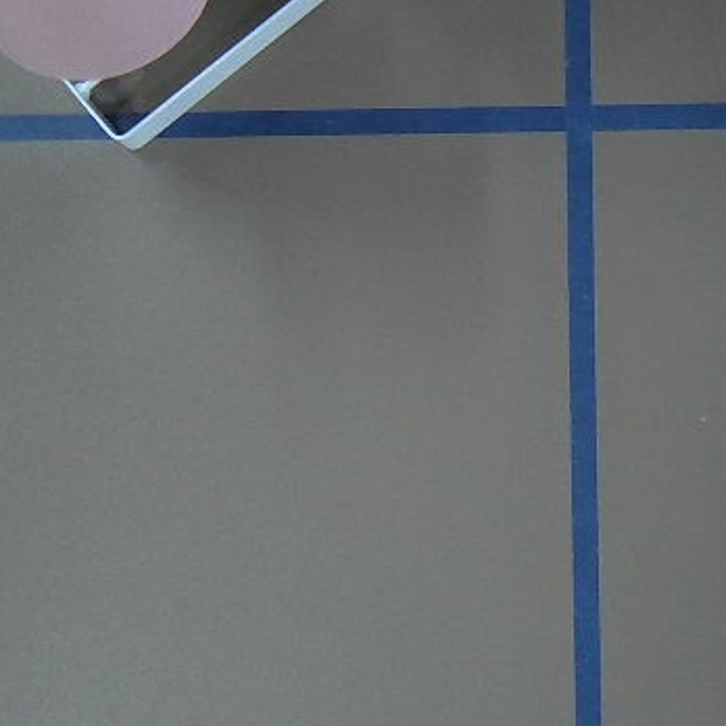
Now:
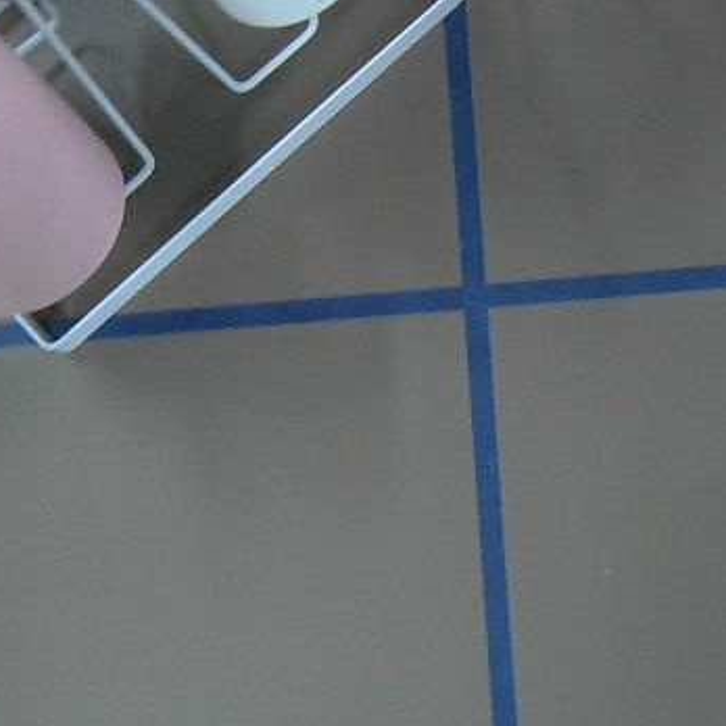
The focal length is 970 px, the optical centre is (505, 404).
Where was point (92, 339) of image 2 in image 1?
[163, 136]
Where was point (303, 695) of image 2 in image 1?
[371, 531]
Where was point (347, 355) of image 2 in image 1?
[437, 173]
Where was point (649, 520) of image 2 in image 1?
out of view
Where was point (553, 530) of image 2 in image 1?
[647, 375]
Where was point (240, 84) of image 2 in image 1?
out of view
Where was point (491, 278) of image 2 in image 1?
[598, 99]
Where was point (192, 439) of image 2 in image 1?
[266, 252]
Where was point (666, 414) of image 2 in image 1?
out of view
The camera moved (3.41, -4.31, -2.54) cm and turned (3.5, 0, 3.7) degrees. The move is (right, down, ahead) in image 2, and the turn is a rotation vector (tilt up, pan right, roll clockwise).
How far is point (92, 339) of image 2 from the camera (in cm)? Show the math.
Match in image 1: (163, 136)
Lens distortion: small
Corrected for the turn = (163, 136) rotated by (-3.5, 0, -3.7) degrees = (153, 221)
Parallax in y = 221 - 339 = -118 px
Pixels from centre = 221 - 404 = -183 px
Depth = (focal length · move down - pixels from centre · move ahead) / parallax = (970 · (-4.31) - (-183) · (-2.54)) / (-118) = (-4180.7 - 464.82) / (-118) = -4645.52 / (-118) = 39.4 cm
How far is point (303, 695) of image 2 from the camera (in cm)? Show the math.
Match in image 1: (371, 531)
Lens distortion: small
Corrected for the turn = (371, 531) rotated by (-3.5, 0, -3.7) degrees = (380, 600)
Parallax in y = 600 - 695 = -95 px
Pixels from centre = 600 - 404 = 196 px
Depth = (focal length · move down - pixels from centre · move ahead) / parallax = (970 · (-4.31) - 196 · (-2.54)) / (-95) = (-4180.7 - (-497.84)) / (-95) = -3682.86 / (-95) = 38.8 cm
